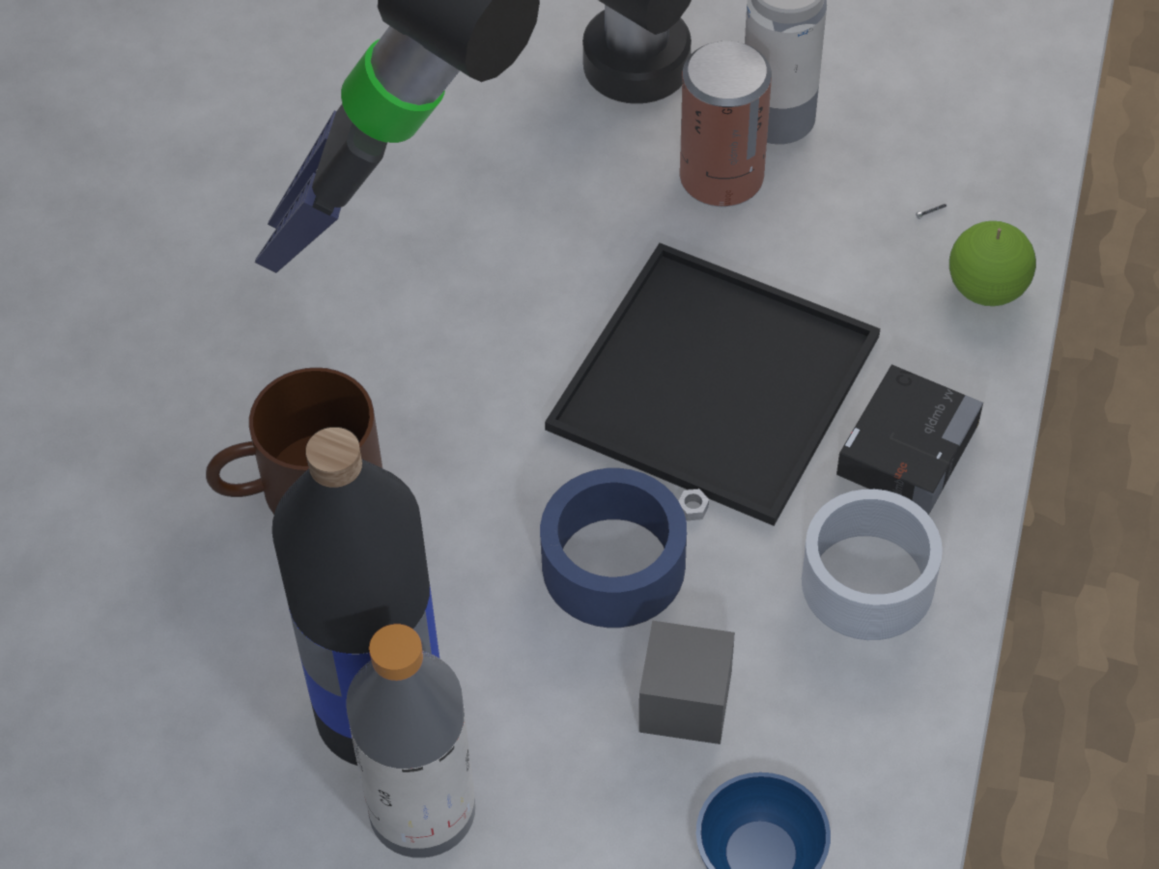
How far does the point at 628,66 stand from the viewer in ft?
6.058

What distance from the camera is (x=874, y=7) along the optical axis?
6.323ft

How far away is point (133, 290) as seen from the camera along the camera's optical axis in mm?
1771

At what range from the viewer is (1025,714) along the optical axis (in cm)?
224.7

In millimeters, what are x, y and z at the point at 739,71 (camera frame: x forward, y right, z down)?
(1723, 118, -268)

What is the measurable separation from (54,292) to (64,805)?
17.00 inches

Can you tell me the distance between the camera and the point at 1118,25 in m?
2.762

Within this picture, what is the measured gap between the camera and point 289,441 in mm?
1679

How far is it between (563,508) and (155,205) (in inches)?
17.79

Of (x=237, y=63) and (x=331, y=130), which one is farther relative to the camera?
(x=237, y=63)

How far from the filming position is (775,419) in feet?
5.545

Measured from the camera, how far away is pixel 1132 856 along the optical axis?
2.162 m

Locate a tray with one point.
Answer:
(714, 382)

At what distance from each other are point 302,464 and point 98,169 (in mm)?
338

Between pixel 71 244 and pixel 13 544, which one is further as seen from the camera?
pixel 71 244

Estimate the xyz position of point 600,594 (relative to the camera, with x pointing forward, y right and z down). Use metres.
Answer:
(1.562, 0.014, 0.107)

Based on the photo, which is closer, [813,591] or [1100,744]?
[813,591]

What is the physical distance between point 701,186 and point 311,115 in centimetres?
32.5
